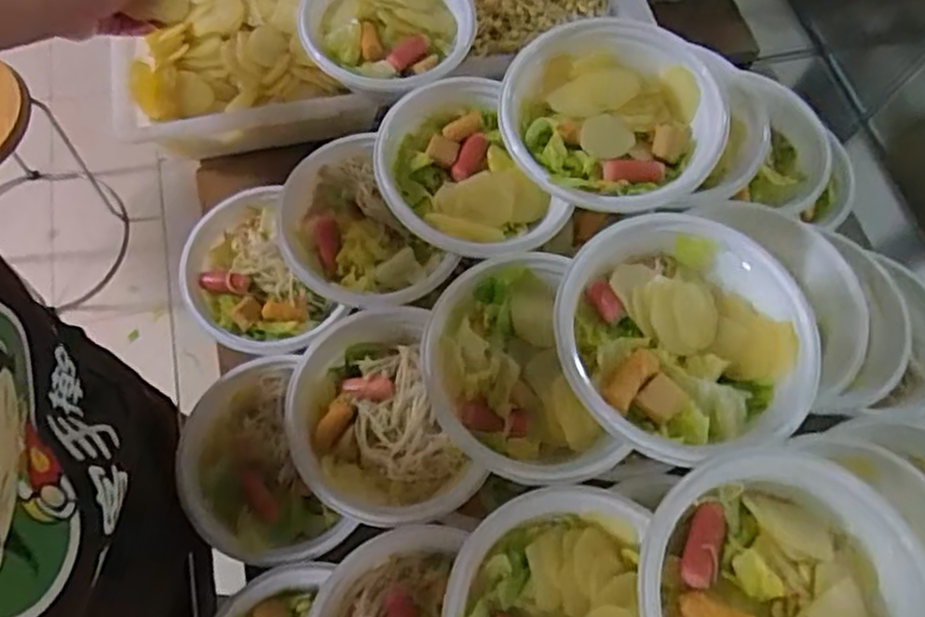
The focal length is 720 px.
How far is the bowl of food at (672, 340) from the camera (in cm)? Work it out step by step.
Endpoints: (555, 336), (819, 336)
Actual size ~ 18.1 cm
Size in the image = 819 - 555 = 264 px
Distance = focal length * actual size / size in the image = 720 * 18.1 / 264 = 49.4 cm
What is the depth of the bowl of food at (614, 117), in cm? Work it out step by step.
Endpoints: (499, 117), (729, 117)
Actual size ~ 18.0 cm
Size in the image = 729 - 499 = 230 px
Distance = focal length * actual size / size in the image = 720 * 18.0 / 230 = 56.3 cm
